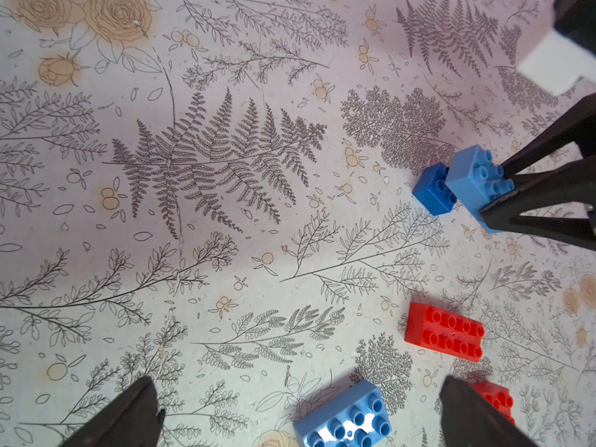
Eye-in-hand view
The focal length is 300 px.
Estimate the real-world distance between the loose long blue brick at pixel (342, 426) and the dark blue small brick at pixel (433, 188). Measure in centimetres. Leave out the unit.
18.7
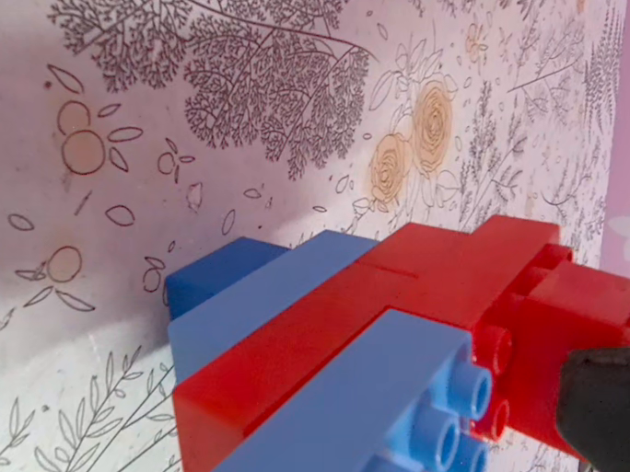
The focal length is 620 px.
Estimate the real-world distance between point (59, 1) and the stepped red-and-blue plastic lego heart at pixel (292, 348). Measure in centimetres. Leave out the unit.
8.6
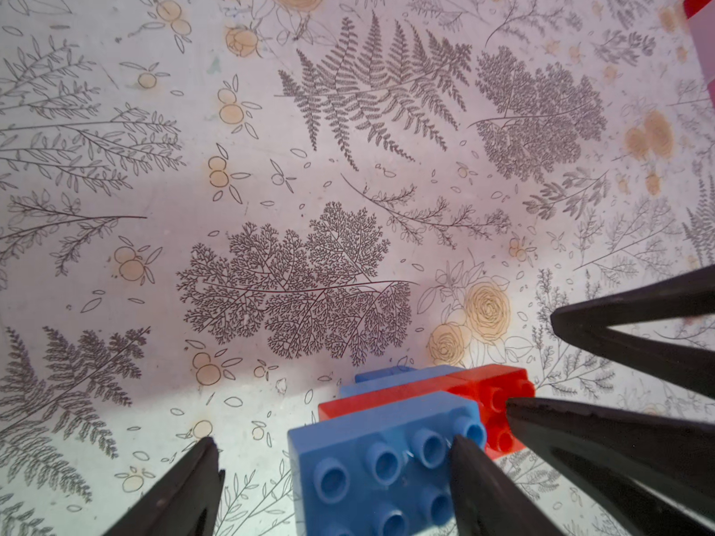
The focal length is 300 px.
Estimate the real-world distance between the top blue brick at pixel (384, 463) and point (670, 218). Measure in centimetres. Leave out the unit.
38.3
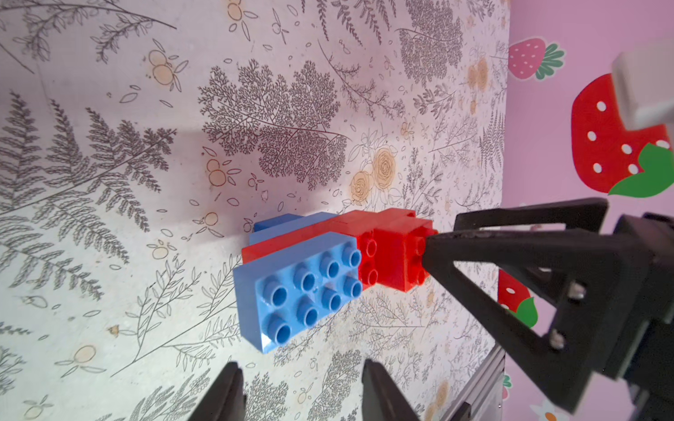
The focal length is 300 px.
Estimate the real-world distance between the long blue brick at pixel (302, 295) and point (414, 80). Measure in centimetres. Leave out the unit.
28.3
